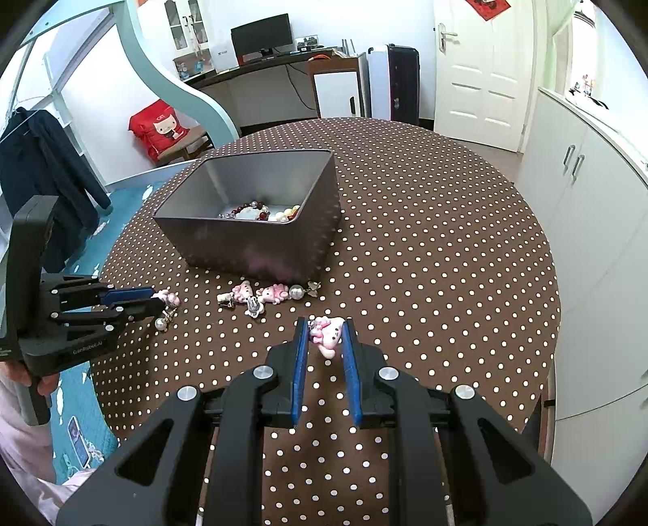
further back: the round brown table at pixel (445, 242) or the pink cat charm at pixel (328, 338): the round brown table
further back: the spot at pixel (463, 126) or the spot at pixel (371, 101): the spot at pixel (463, 126)
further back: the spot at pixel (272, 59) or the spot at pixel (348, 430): the spot at pixel (272, 59)
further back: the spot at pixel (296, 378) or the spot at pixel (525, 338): the spot at pixel (525, 338)
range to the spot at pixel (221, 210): 26.6 cm
